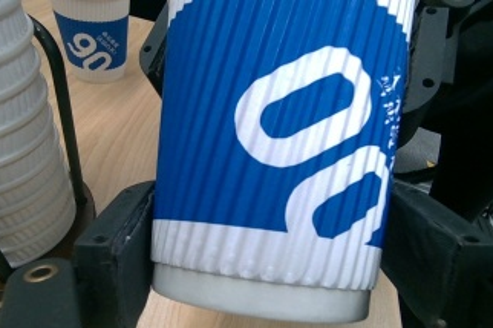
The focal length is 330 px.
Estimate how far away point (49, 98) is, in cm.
32.7
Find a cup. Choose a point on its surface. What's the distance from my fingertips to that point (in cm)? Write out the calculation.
Where the fingertips would meet: pixel (260, 206), depth ≈ 11.4 cm
Cup: pixel (287, 68), depth ≈ 5.9 cm
Forward = object depth - fingertip depth = 5.9 - 11.4 = -5.5 cm
Right of the fingertips ≈ 0.0 cm
Down from the fingertips ≈ -2.8 cm
Total distance = sqrt(forward^2 + right^2 + down^2) = sqrt((-5.5)^2 + 0.0^2 + (-2.8)^2) = 6.2 cm
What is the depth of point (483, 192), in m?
0.410
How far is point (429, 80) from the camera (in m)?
0.091
